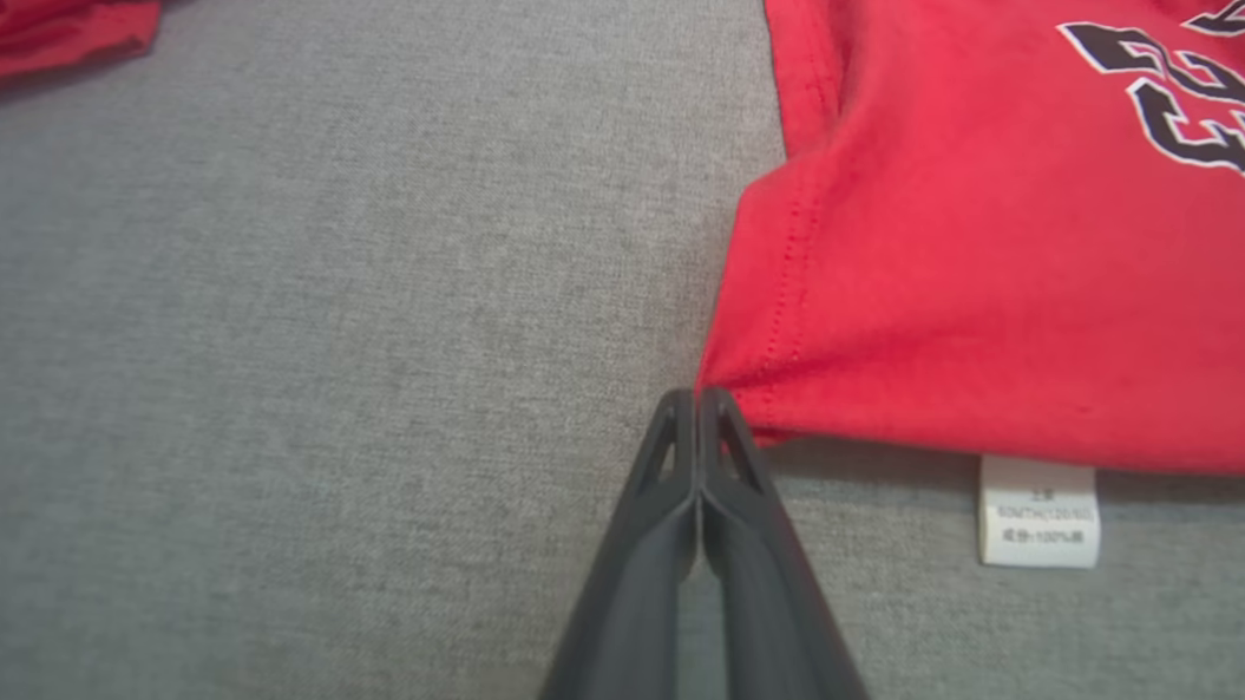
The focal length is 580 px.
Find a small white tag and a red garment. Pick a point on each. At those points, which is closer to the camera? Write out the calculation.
Small white tag: at (1041, 522), depth ≈ 12.2 cm
Red garment: at (1099, 244), depth ≈ 16.0 cm
Comparison: 12.2 < 16.0
Closer: small white tag
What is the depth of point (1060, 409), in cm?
13.0
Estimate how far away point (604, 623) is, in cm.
6.1
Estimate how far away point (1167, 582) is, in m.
0.121
